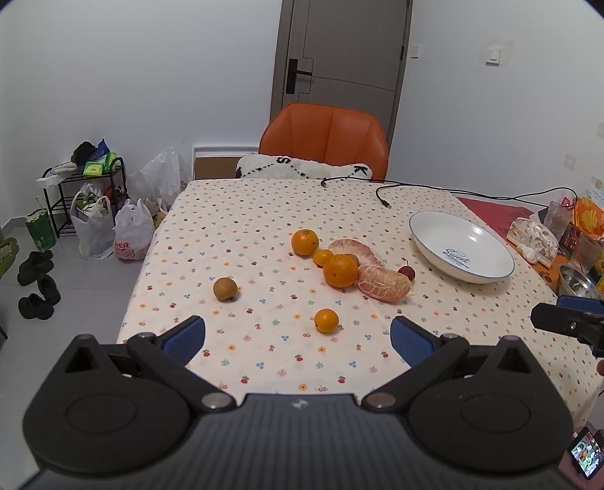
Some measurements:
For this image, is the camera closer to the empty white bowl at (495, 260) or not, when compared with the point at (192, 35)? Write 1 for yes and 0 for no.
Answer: 1
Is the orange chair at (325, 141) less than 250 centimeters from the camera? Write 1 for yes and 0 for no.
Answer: 1
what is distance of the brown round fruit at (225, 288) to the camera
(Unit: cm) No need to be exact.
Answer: The brown round fruit at (225, 288) sits about 30 centimeters away.
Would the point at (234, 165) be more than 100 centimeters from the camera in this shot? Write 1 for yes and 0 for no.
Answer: 1
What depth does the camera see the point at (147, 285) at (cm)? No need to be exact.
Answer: Around 31 centimeters.
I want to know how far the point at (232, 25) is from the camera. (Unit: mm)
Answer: It's about 1256 millimeters away.
